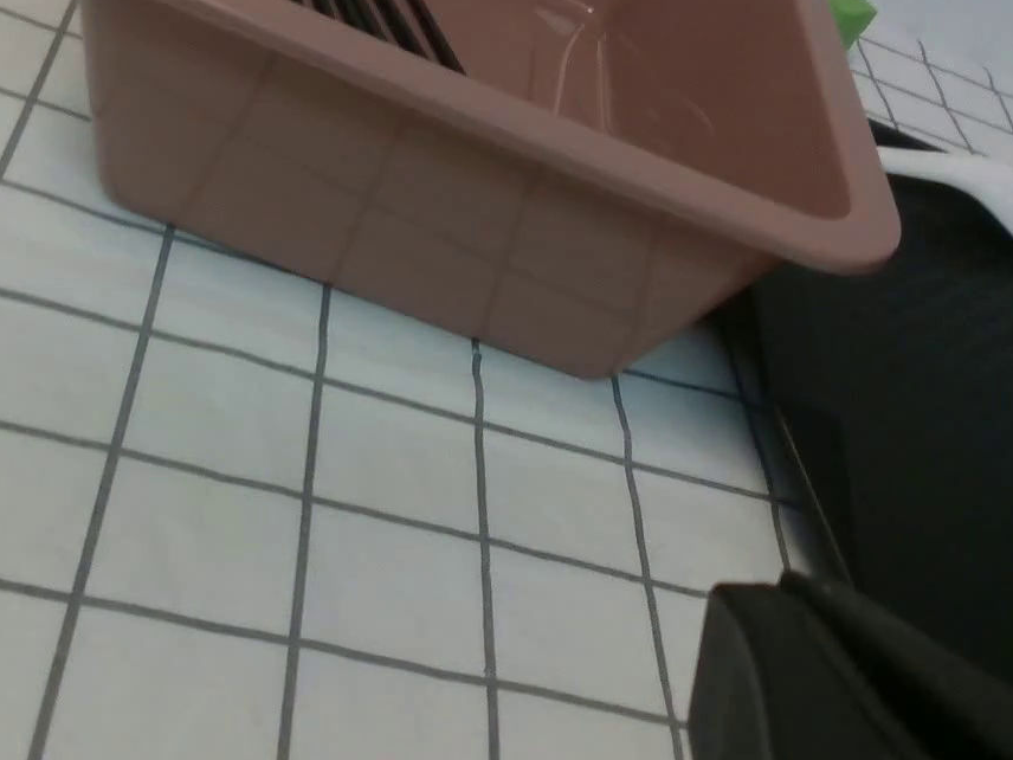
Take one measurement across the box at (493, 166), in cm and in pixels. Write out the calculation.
Real size ≈ 21.1 cm
Endpoints: (98, 166), (879, 166)
Apparent size = 879 - 98 = 781 px
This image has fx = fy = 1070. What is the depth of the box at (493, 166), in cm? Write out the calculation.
Depth = focal length × real size / apparent size = 1070 × 21.1 / 781 = 28.9 cm
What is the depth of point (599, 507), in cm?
30.0
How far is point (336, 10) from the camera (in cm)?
41.5
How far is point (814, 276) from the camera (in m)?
0.396
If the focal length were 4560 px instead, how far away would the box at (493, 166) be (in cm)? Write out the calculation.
Depth = focal length × real size / apparent size = 4560 × 21.1 / 781 = 123.2 cm
